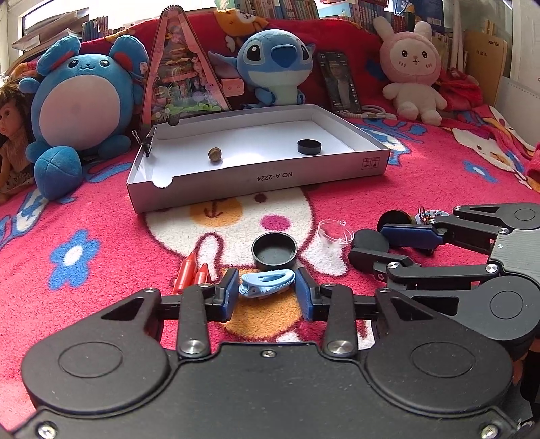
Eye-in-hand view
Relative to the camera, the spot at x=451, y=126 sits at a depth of 47.3 centimeters.
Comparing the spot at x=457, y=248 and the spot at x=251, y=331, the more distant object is the spot at x=457, y=248.
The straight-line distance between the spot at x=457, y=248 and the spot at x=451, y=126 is 46.0 centimeters.
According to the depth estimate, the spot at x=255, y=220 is 22.6 centimeters from the camera.
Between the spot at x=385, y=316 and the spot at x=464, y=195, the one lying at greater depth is the spot at x=464, y=195.
